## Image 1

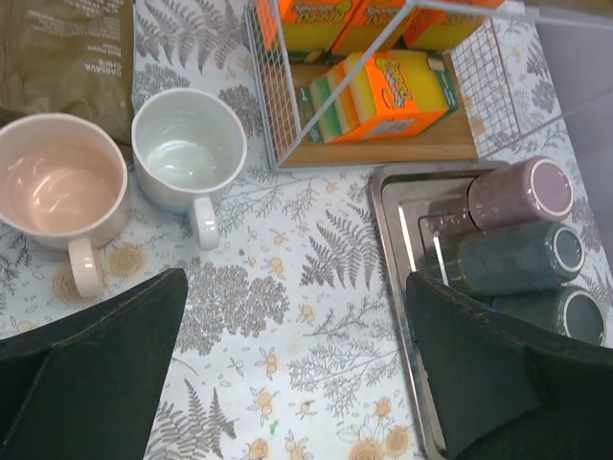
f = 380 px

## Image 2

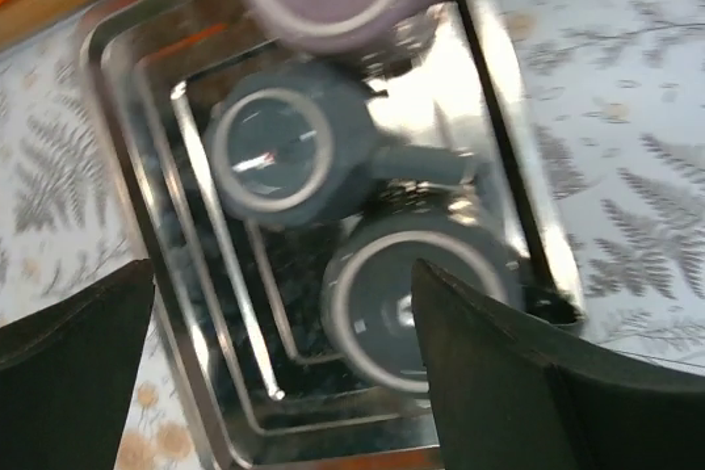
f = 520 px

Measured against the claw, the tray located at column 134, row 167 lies left.
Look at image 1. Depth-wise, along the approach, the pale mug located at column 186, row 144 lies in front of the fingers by 22.7 cm.
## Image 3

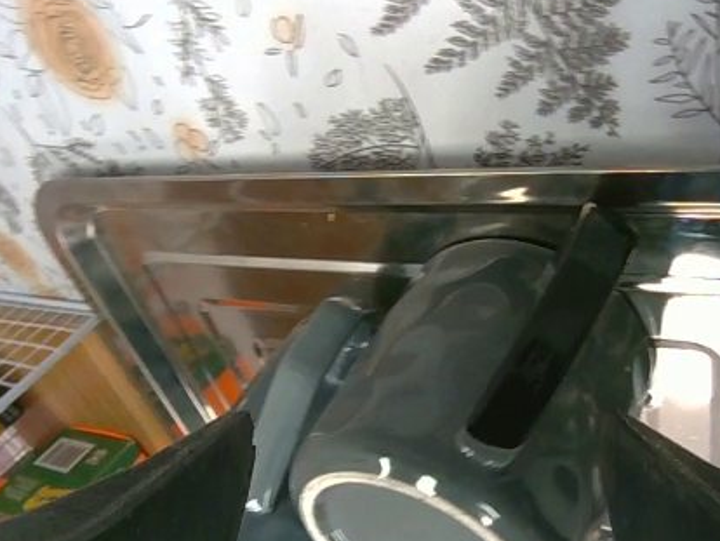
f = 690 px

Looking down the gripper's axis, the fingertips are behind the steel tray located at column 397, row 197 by 8.3 cm.
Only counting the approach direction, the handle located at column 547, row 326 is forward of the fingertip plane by 2.0 cm.
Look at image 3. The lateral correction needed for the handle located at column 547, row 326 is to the right.
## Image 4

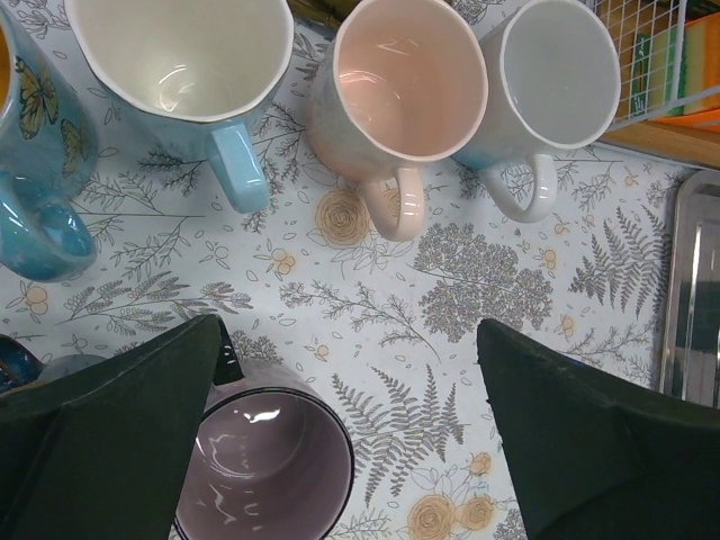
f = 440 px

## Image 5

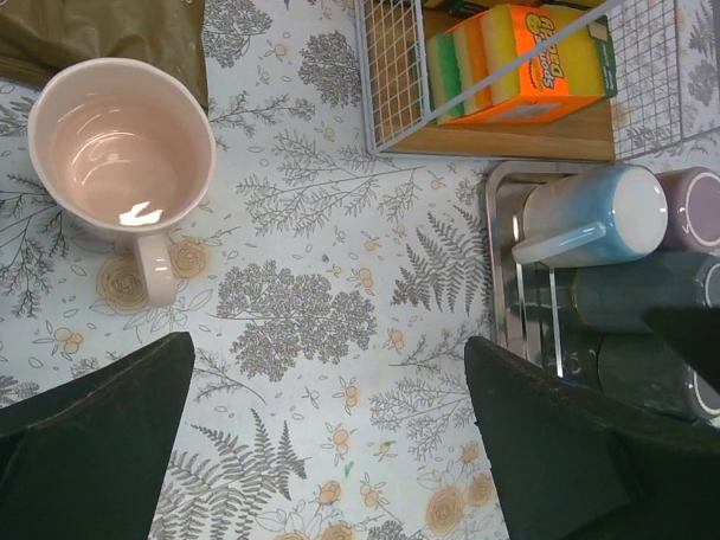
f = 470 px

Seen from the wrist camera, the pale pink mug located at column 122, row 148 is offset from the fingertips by 13.8 cm left.
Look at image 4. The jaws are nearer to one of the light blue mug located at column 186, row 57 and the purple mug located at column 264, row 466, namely the purple mug.
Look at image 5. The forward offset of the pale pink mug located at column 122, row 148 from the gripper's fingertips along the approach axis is 18.3 cm.
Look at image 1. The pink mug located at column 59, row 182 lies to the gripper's left.
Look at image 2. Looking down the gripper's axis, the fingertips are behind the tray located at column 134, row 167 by 16.3 cm.
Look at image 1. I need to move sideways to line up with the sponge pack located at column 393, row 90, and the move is 9.6 cm right.
